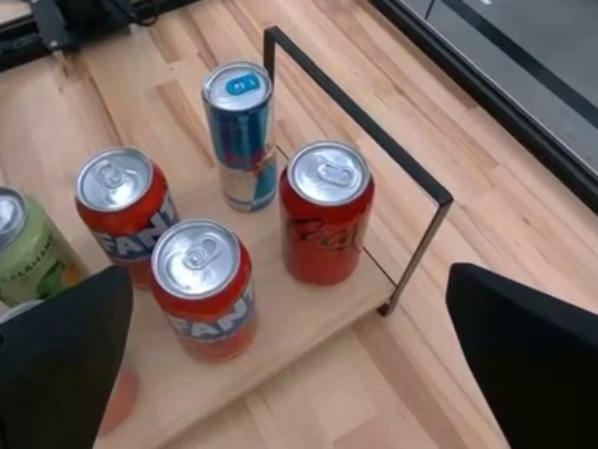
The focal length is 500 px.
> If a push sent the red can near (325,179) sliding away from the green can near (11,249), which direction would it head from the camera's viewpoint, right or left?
right
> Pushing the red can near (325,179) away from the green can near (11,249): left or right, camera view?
right
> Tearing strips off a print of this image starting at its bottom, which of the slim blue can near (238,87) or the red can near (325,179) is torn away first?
the red can
